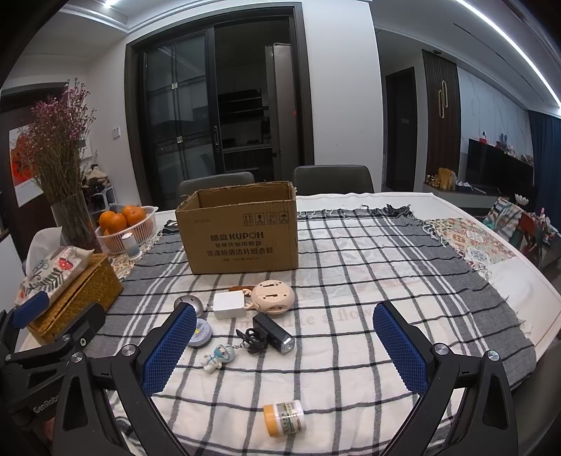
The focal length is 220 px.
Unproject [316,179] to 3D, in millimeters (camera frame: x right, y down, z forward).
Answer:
(141, -272, 913)

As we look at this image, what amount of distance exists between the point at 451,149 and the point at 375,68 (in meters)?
1.86

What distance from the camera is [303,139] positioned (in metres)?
1.51

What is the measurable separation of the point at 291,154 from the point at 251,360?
176.6 centimetres

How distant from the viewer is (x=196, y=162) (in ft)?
5.39

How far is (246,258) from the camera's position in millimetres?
420

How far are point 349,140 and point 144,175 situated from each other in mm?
1773

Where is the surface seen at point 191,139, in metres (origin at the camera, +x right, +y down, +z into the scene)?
(-0.770, -0.851, 1.538)

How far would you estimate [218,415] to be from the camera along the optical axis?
188 millimetres

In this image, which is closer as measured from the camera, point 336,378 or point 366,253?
point 336,378

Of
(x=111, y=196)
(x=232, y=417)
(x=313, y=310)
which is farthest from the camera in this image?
(x=111, y=196)

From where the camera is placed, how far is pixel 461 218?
616mm

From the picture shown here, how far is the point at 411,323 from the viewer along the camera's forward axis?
0.29 m

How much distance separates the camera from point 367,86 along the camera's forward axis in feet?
4.19

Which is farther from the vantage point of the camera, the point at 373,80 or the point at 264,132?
the point at 264,132

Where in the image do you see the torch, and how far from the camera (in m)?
(274, 333), 0.273 m

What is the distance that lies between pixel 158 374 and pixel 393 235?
59.2cm

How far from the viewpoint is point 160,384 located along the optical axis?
65 mm
